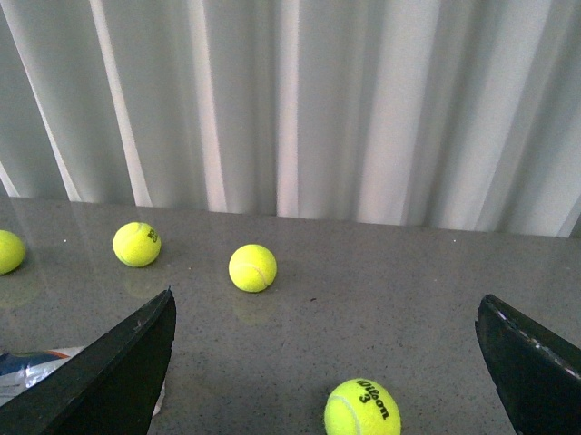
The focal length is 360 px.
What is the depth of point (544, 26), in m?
0.511
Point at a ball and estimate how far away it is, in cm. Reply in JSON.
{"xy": [359, 407], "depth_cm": 30.1}
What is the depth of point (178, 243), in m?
0.621
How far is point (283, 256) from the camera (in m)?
0.596
